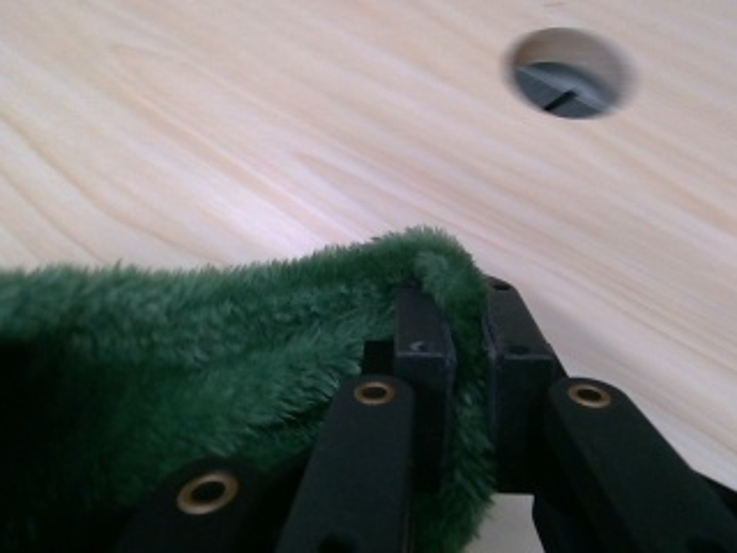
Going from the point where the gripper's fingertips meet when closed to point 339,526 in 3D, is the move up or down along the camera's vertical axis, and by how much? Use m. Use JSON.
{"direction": "down", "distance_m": 0.018}

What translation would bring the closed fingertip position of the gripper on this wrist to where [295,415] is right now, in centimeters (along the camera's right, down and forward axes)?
(-3.3, 2.7, 0.8)

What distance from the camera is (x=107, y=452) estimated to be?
0.115 metres

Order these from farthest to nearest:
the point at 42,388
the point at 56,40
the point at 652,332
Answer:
the point at 56,40, the point at 652,332, the point at 42,388

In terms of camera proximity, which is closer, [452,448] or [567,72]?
[452,448]

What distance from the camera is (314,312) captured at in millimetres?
132

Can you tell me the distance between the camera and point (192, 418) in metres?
0.119

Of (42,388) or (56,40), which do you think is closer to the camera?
(42,388)

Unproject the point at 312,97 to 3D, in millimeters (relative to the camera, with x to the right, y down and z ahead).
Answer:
(-22, -71, 199)

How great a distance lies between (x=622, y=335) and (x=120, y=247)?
0.551 ft

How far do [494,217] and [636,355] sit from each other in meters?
0.064

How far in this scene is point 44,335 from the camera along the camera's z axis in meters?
0.124

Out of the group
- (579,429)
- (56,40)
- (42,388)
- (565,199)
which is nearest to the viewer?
(579,429)

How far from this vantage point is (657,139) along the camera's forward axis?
0.180 meters

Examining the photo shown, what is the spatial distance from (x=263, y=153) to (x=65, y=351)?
0.318ft

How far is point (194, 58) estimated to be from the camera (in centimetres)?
21.3

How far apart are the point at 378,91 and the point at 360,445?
167 millimetres

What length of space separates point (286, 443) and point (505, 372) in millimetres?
63

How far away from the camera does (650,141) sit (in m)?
0.180

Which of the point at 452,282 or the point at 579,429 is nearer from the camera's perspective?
the point at 579,429

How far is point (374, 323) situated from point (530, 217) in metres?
0.076

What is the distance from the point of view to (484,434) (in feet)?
0.256

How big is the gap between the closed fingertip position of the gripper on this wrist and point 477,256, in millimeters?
59

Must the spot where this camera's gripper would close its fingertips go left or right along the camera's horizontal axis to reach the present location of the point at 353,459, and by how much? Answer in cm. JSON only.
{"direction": "left", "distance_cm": 1.8}

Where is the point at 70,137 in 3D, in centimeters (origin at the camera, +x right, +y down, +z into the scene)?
(-11.4, -5.3, 19.9)

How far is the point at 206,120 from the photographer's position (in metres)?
0.198

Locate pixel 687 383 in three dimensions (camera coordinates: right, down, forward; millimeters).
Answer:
(95, 32, 143)
